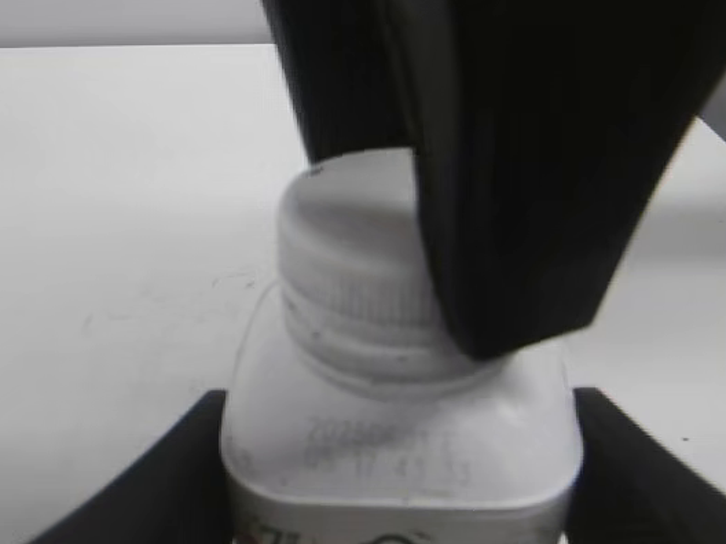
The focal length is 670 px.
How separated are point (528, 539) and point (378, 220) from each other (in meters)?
0.05

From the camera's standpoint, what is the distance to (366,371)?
96 mm

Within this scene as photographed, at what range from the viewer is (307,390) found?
0.10m

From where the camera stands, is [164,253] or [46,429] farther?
[164,253]

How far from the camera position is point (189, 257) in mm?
308

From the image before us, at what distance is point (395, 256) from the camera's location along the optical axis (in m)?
0.09

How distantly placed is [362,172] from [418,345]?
2.9 centimetres

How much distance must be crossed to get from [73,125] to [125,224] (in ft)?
0.41

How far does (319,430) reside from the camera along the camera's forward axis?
0.321 feet

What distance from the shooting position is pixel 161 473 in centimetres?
9.3

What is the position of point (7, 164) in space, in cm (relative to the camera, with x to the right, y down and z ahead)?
(-19.5, -6.0, 38.1)

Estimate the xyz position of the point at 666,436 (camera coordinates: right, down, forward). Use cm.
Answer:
(10.1, 5.4, 22.5)

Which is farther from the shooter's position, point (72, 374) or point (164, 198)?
point (164, 198)

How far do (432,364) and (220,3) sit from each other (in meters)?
0.49

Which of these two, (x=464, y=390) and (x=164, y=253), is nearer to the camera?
(x=464, y=390)

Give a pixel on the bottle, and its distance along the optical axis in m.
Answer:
(400, 473), 0.096 m

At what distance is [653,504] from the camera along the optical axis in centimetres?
8.3

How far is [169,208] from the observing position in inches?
13.48
